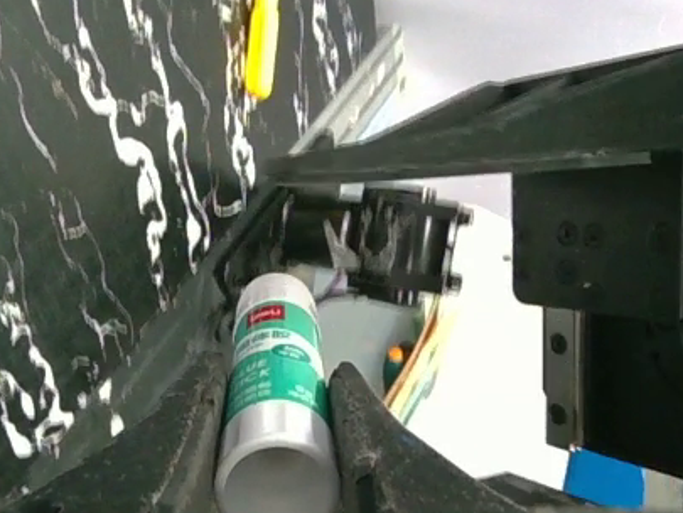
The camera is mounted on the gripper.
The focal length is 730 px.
Prompt: Tell me the distance from the viewpoint to the point at <216, 98>. Use inches. No need to be exact. Just the number.
Response: 19

Prompt: farther from camera: the point at <29, 242> or the point at <457, 85>?
Response: point at <457, 85>

Prompt: In this image, is the point at <162, 461> over 6 inches away from the camera?
Response: no

Prompt: whats closer to the camera the point at <61, 205> or the point at <670, 144>
Response: point at <670, 144>

